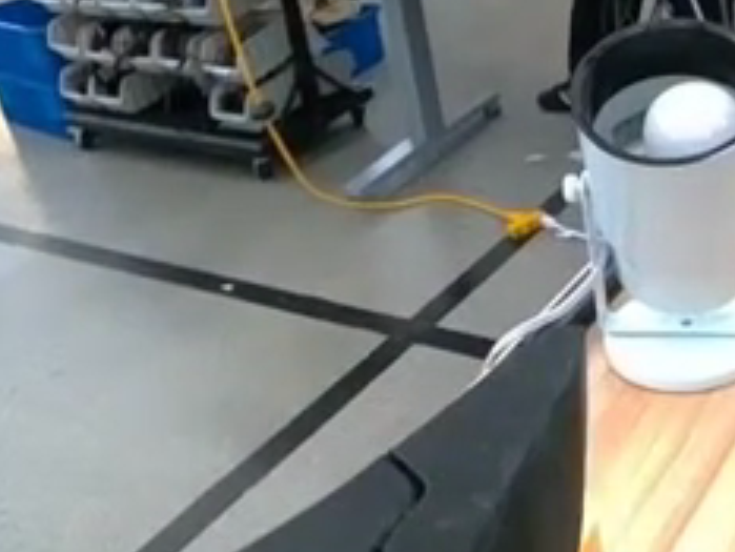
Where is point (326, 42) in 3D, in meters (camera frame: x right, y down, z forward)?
(-0.119, -0.746, 3.351)

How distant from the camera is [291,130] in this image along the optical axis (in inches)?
125.20

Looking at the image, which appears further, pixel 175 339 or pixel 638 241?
pixel 175 339

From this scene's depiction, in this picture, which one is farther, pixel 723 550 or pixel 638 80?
pixel 638 80

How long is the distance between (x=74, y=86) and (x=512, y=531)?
3.688m

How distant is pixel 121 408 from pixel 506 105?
1.588m

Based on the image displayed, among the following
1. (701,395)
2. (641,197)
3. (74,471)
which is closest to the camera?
(641,197)

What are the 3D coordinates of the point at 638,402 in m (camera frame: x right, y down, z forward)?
(0.157, 0.075, 0.585)

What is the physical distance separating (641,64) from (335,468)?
1.471 m

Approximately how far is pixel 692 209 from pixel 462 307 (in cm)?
178.9

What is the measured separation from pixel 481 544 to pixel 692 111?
48.2 cm

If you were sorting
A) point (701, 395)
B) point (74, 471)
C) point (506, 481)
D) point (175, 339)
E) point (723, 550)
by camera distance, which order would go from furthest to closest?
point (175, 339) > point (74, 471) > point (701, 395) > point (723, 550) > point (506, 481)

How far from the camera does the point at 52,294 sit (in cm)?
275.6

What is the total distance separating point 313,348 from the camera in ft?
7.506

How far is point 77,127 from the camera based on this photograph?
364.8 cm

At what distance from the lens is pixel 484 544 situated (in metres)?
0.066

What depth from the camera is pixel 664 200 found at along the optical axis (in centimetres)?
51.0

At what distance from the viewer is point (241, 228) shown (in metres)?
2.886

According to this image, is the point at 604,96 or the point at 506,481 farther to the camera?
the point at 604,96

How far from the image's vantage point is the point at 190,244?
9.397 feet

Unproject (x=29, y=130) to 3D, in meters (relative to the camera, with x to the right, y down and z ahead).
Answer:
(-1.120, -0.510, 3.878)

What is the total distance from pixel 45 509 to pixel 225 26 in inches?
54.19

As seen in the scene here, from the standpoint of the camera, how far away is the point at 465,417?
8.5cm
